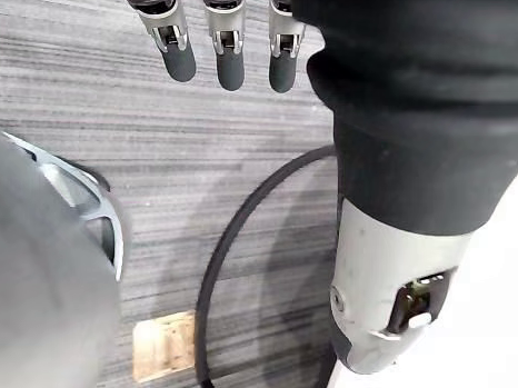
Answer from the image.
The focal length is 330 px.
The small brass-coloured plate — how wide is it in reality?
0.11 metres
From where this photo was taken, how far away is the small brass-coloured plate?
0.63 metres
